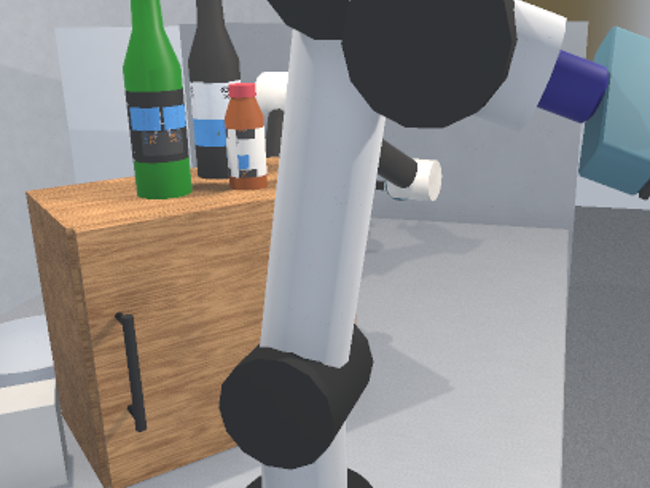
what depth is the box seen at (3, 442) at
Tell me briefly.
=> 0.777 m from the camera.
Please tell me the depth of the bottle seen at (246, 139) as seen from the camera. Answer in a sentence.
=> The depth is 0.818 m.
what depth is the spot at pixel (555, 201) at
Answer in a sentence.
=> I'd say 1.613 m.
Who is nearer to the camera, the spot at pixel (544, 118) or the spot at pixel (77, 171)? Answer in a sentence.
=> The spot at pixel (544, 118) is the nearer one.
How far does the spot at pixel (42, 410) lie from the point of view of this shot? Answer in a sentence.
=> The camera is 0.780 m from the spot at pixel (42, 410).
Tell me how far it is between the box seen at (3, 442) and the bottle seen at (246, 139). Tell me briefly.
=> roughly 0.401 m
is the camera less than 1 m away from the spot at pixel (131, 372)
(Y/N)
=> Y
